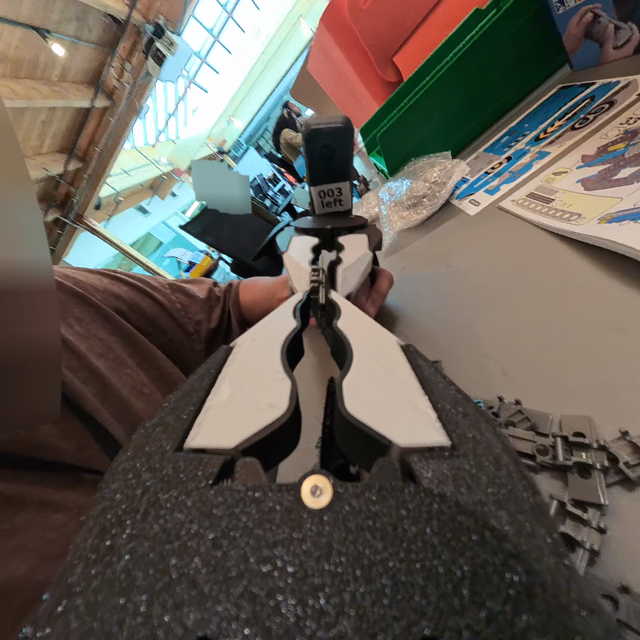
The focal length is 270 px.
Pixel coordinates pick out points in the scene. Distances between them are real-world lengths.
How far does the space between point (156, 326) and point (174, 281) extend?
94 mm

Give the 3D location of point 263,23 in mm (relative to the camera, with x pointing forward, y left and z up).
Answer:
(4663, 975, 5155)

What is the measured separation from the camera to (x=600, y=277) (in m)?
0.16

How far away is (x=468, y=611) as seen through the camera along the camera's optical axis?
3.8 centimetres

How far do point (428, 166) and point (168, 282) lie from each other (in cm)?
43.4

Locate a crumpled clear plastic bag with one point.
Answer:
(412, 194)

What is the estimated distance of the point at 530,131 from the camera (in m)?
0.30

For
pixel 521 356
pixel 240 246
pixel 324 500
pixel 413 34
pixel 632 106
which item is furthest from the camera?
pixel 240 246

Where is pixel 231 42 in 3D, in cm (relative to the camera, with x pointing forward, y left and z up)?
(478.4, 158.3, 495.0)

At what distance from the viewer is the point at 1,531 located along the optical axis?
21.5 centimetres

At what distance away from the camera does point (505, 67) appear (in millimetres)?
336

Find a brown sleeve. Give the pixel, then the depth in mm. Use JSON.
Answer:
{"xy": [138, 332], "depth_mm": 406}

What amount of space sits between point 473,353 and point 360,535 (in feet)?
0.59

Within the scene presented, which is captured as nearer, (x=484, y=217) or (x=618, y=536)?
(x=618, y=536)

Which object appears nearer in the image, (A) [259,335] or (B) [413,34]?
(A) [259,335]

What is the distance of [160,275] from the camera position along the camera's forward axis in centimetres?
487.8

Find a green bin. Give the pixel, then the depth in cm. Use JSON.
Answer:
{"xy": [460, 104], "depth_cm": 35.8}

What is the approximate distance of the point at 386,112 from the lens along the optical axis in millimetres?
521

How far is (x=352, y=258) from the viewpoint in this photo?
18.9 cm

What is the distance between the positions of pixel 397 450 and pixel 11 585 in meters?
0.34
